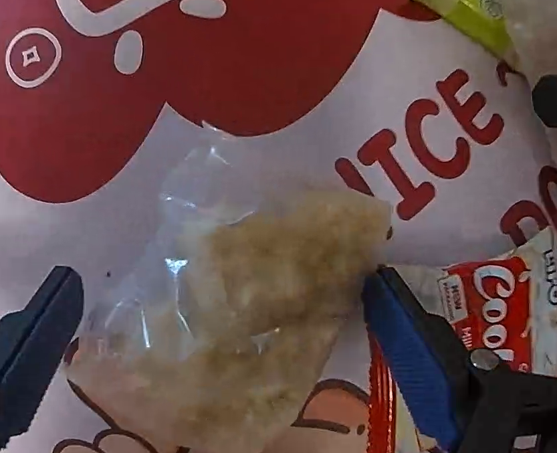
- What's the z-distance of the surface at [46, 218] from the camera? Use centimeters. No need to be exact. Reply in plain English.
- The distance from the camera to the surface at [46, 218] is 13 centimeters.
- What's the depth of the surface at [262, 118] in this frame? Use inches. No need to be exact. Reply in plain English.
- Seen from the camera, the surface at [262, 118] lies at a depth of 5 inches.
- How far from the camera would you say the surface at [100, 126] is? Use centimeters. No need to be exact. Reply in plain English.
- Measured from the camera, the surface at [100, 126] is 13 centimeters away.
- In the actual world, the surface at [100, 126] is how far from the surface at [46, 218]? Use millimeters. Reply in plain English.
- A string stretched from the surface at [100, 126] to the surface at [46, 218] would measure 38 millimeters.
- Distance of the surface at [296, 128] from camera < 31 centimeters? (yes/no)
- Yes.
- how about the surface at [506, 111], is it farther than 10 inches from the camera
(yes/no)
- No.
